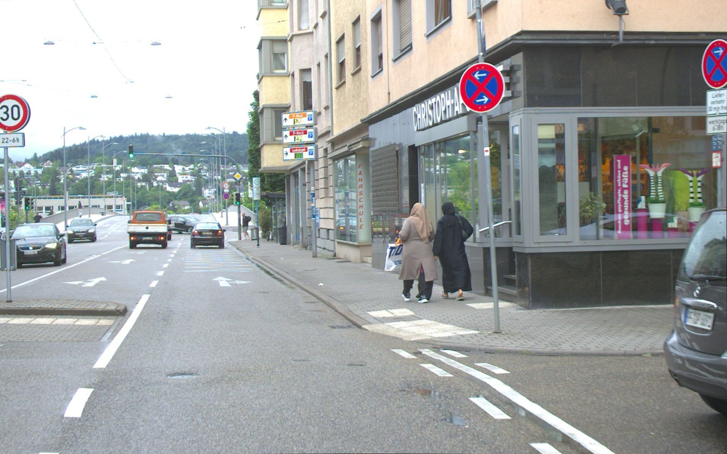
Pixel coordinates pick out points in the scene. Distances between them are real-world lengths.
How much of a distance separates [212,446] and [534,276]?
12.4 meters

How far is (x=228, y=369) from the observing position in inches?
484

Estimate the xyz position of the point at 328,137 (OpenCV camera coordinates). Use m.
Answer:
(-1.06, -2.77, 42.79)

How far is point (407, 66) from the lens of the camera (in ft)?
94.6

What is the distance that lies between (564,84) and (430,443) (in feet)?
33.8

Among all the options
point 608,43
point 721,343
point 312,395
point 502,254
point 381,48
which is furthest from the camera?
point 381,48

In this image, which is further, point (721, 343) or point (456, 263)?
point (456, 263)

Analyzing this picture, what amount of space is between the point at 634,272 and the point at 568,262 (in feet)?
3.13

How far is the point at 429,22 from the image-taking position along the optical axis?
25.9 m

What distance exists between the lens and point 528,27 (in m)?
18.2

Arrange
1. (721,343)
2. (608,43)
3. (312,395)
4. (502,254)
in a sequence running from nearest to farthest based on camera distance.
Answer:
(721,343)
(312,395)
(608,43)
(502,254)

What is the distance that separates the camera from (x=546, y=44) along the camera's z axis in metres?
17.9

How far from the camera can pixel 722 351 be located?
26.5 ft

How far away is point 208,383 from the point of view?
11201mm

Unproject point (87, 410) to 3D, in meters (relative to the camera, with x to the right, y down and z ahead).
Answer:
(-2.06, 1.41, 9.78)

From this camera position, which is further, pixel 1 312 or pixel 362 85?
pixel 362 85

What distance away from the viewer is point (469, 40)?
22129mm

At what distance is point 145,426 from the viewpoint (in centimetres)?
924

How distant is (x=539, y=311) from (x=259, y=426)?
9.27m

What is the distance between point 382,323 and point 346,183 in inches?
983

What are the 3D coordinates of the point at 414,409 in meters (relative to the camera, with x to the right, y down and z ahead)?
(0.41, 1.40, 9.77)

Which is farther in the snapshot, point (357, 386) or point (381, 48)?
point (381, 48)

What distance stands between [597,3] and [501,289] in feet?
16.5
